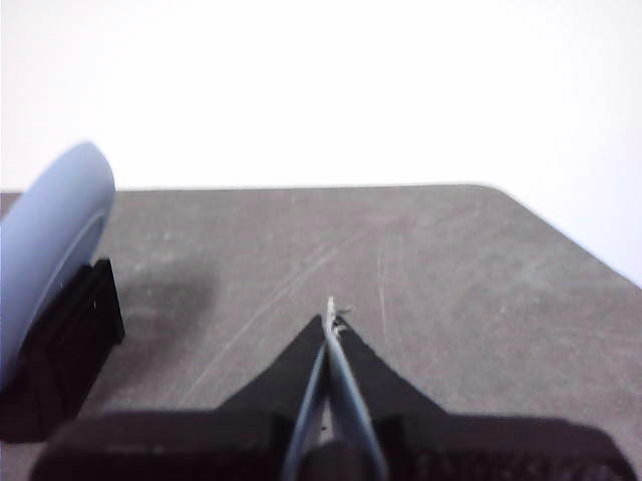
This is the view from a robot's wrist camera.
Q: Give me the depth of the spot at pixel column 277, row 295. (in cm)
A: roughly 47.5 cm
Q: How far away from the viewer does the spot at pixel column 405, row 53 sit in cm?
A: roughly 71.3 cm
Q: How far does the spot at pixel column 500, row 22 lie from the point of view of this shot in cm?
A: roughly 70.1 cm
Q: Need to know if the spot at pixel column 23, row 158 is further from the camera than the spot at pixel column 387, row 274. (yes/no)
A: yes
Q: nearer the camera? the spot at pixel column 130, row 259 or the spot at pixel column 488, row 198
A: the spot at pixel column 130, row 259
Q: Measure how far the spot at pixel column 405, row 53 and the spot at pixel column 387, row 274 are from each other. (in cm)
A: roughly 38.6 cm
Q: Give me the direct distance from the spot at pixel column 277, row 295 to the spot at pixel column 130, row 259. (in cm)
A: roughly 19.5 cm
